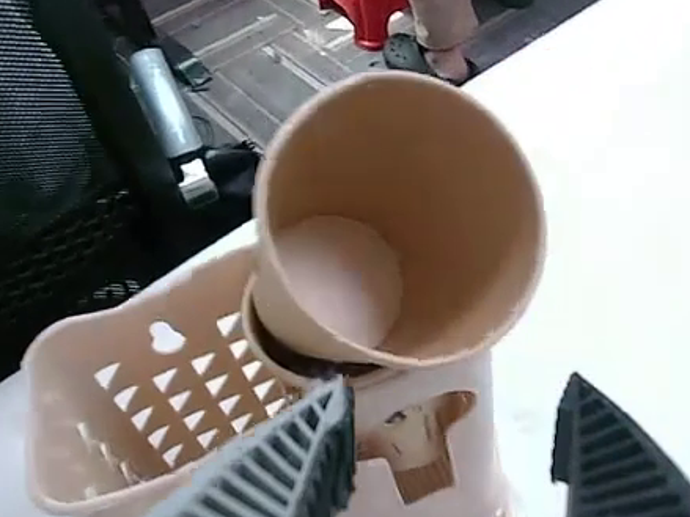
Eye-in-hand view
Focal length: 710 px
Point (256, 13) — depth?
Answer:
Roughly 198.3 cm from the viewpoint.
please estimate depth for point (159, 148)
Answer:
Somewhere near 61.8 cm.
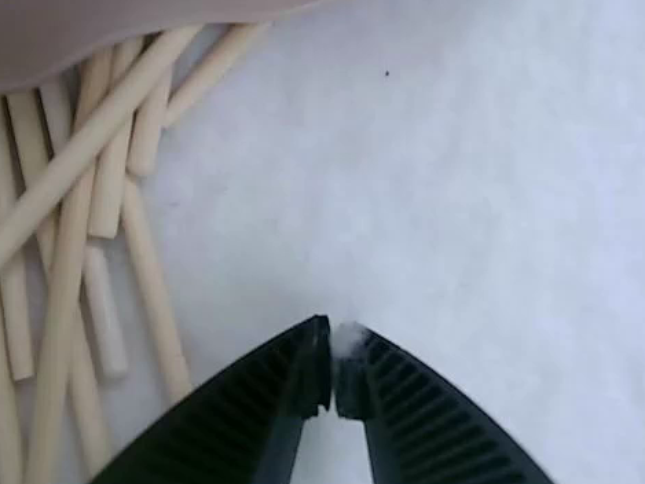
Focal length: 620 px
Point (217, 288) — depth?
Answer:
Roughly 14.3 cm from the viewpoint.
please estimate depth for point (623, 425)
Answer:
Somewhere near 13.8 cm.
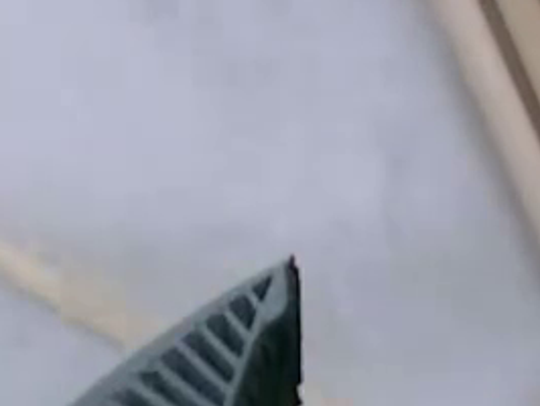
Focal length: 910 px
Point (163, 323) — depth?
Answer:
Roughly 14.6 cm from the viewpoint.
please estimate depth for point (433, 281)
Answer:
Somewhere near 13.7 cm.
